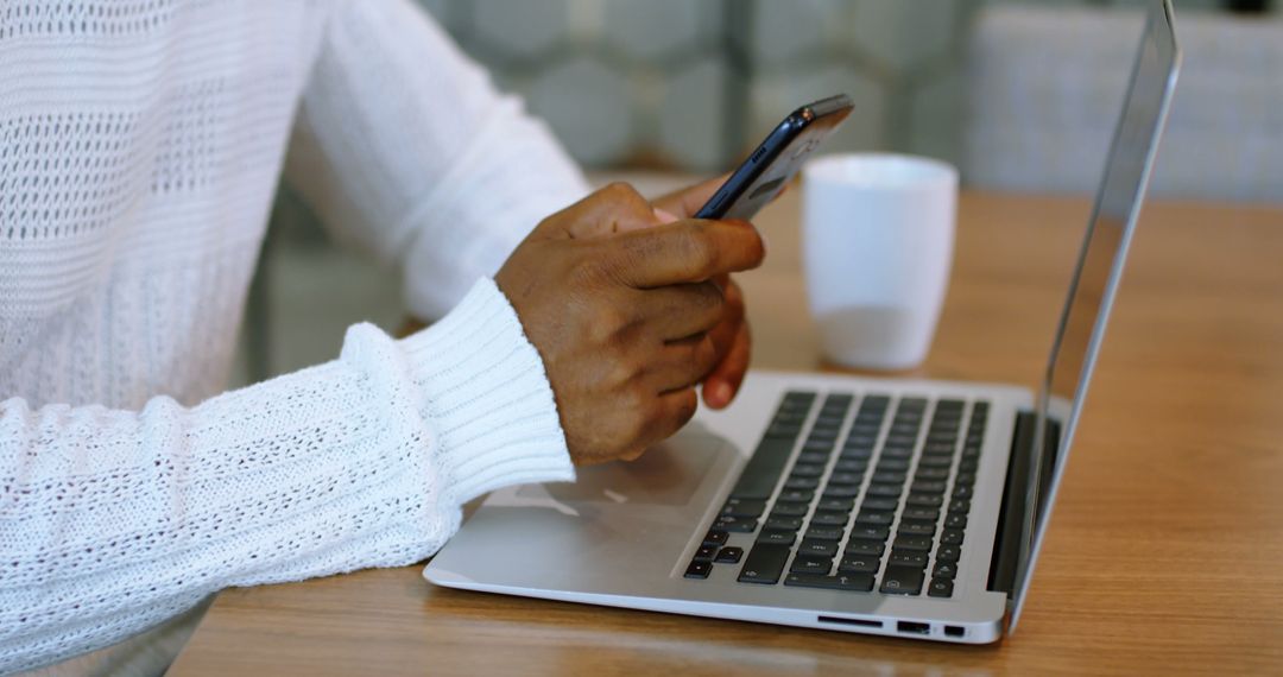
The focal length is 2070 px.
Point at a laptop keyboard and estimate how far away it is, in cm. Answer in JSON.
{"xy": [854, 495], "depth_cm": 85.7}
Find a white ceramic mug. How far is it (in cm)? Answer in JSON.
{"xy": [877, 254], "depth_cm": 106.4}
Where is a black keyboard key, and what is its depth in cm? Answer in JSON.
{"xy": [833, 581], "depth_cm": 77.0}
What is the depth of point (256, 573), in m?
0.790
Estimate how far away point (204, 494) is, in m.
0.792
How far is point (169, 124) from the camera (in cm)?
99.7
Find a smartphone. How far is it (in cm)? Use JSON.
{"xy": [776, 159], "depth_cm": 82.6}
